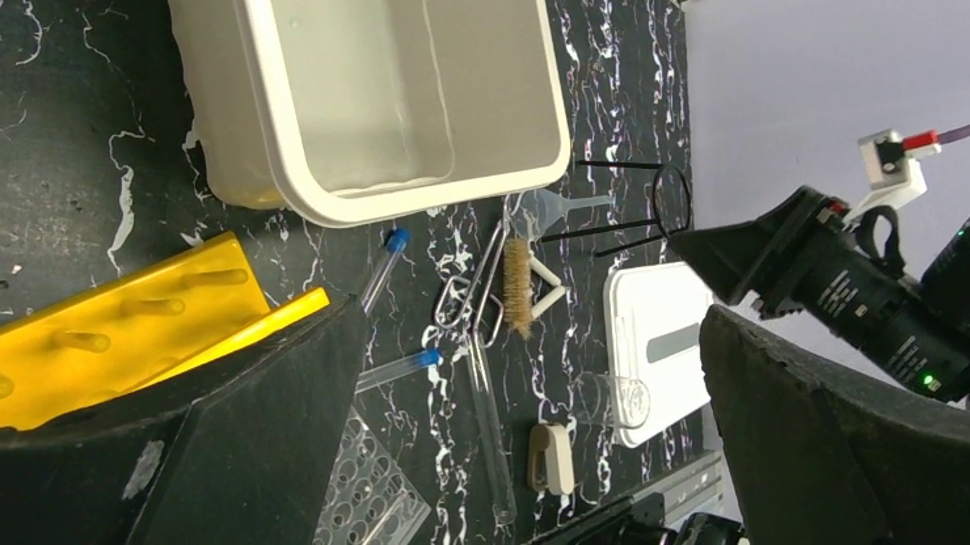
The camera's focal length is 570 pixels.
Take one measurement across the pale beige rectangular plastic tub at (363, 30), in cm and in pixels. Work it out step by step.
Actual size ≈ 23.0 cm
Edge pixels: (186, 83), (546, 17)
Apparent size = √((546 − 186)² + (83 − 17)²) = 366 px
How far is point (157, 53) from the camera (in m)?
0.335
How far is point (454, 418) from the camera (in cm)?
49.0
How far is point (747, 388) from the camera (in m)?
0.113
